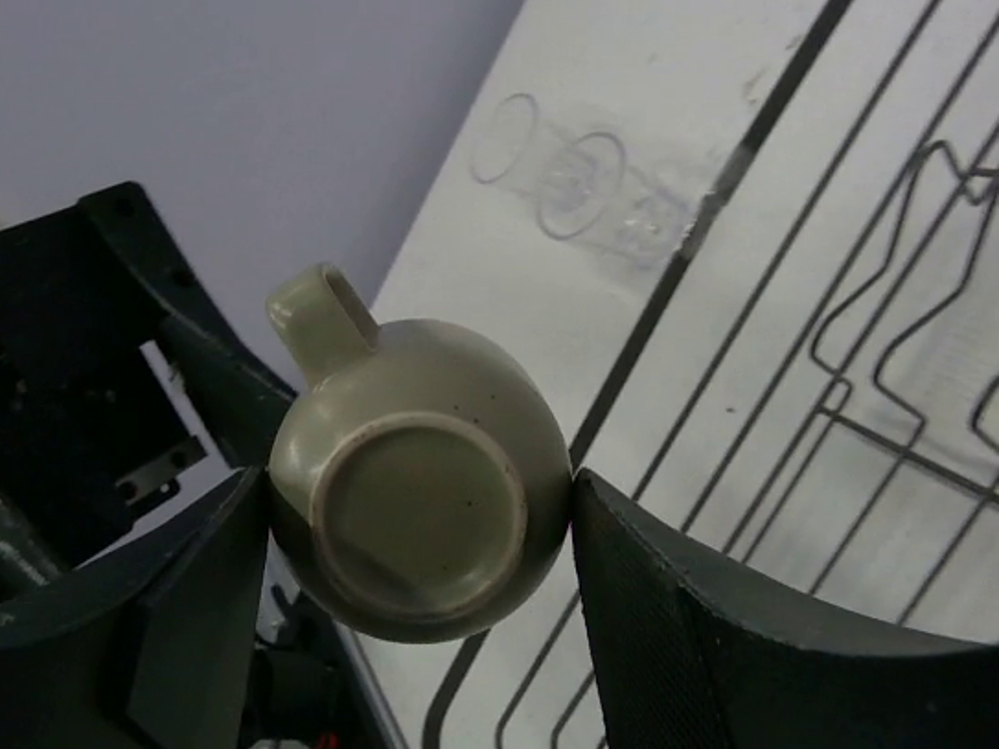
Would you mind estimating how wide the beige cup near column 420, row 460 is? Use centimeters. Return JSON.
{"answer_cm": 5.6}

From the camera, how far is the beige cup near column 420, row 460? Use centimeters. Return JSON.
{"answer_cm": 12.7}

